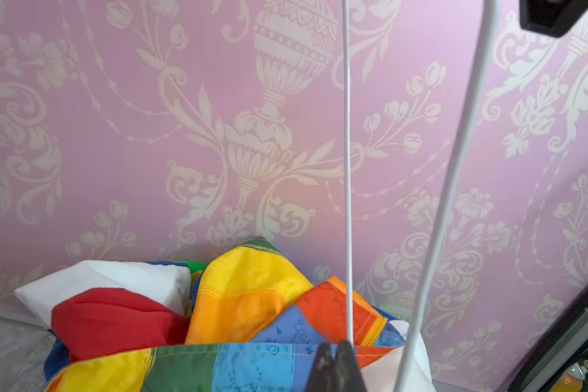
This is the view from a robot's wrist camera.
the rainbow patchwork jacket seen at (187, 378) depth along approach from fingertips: 8.3 cm.
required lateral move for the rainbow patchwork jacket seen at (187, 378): Left.
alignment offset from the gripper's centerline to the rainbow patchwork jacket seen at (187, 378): 10.6 cm to the left; 14.0 cm down.
